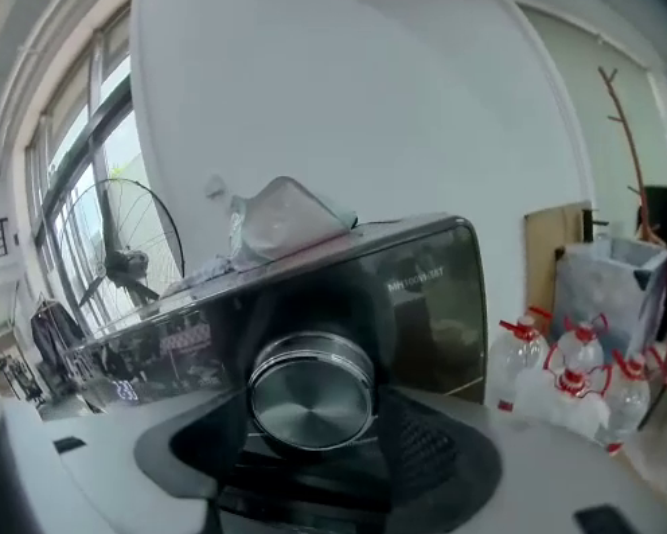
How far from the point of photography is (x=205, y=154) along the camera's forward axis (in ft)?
2.93

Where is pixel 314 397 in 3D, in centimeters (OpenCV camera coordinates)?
(-0.7, 5.5, 7.5)

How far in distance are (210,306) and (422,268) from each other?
10.1 centimetres

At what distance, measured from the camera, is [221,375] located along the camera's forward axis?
8.8cm

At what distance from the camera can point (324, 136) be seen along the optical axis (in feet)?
2.90

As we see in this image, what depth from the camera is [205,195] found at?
37.04 inches

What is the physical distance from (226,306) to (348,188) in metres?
0.94

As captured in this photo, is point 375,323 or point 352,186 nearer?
point 375,323

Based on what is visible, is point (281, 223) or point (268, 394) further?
point (281, 223)

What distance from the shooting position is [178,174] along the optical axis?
913 millimetres

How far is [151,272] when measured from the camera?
3.095 ft

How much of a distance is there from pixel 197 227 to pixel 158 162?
0.51 meters

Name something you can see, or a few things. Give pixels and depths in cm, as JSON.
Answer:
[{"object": "glossy black control panel", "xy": [417, 304], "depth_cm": 8.9}]

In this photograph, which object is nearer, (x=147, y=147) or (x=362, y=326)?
(x=362, y=326)

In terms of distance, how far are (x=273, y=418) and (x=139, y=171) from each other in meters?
1.81

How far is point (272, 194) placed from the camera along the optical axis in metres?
0.20

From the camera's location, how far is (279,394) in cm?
7.4

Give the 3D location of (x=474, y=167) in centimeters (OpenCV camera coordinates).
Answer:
(70.6, -50.7, 89.4)
